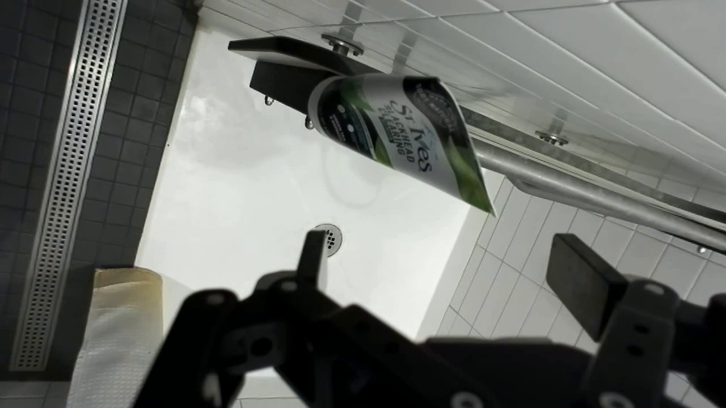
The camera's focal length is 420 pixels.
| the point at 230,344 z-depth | 10.2 cm |
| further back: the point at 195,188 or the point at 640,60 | the point at 195,188 |
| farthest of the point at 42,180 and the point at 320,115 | the point at 42,180 |
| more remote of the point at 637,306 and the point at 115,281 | the point at 115,281 |
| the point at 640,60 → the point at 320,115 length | 21.1 cm |
